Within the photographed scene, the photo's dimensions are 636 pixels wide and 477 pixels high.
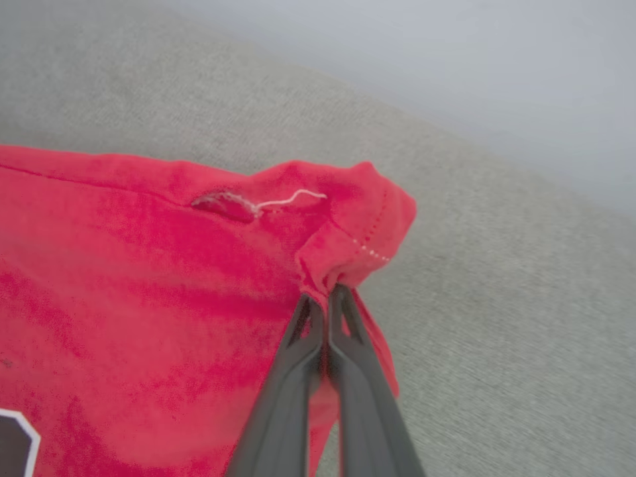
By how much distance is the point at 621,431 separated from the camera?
0.194 metres

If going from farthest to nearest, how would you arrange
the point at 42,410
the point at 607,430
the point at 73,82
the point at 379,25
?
the point at 379,25, the point at 73,82, the point at 607,430, the point at 42,410

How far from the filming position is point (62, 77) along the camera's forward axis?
10.06 inches

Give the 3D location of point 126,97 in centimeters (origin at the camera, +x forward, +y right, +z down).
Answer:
(25.0, -14.8, -10.9)

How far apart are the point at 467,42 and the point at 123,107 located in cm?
30.2

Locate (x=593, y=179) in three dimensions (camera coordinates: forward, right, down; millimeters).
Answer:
(378, 321, -69)

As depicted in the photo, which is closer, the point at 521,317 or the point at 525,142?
the point at 521,317

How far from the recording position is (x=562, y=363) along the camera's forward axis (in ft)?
0.665

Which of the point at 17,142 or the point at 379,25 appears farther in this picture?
the point at 379,25

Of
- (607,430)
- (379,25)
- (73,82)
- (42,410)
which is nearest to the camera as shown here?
(42,410)

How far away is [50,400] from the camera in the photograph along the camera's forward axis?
0.492 ft

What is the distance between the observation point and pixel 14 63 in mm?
260

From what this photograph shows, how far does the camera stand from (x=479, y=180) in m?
0.242

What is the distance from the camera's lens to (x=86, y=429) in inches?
5.78

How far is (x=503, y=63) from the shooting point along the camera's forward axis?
0.303 metres

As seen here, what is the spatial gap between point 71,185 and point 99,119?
0.341ft

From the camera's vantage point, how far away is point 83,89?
0.252 meters

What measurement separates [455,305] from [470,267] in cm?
2.9

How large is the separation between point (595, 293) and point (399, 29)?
0.281 m

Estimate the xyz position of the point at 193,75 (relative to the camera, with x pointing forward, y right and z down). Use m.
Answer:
(0.262, -0.100, -0.131)

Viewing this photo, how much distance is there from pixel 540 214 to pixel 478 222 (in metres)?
0.049

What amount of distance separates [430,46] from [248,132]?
20.9 cm
